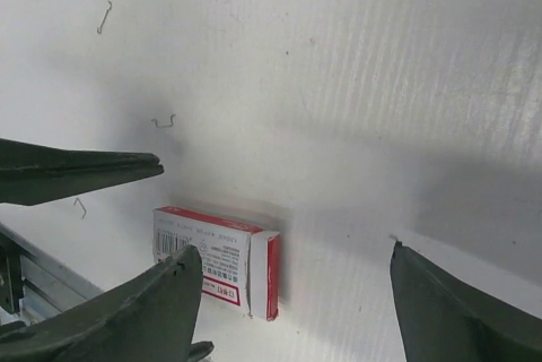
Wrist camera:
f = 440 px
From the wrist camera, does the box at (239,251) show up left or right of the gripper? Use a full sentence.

Relative to my fingers, the box at (239,251) is on my left.

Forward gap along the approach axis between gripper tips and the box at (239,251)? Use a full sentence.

Projected onto the approach axis, the distance from the fingertips to the box at (239,251) comes to 1.1 in.

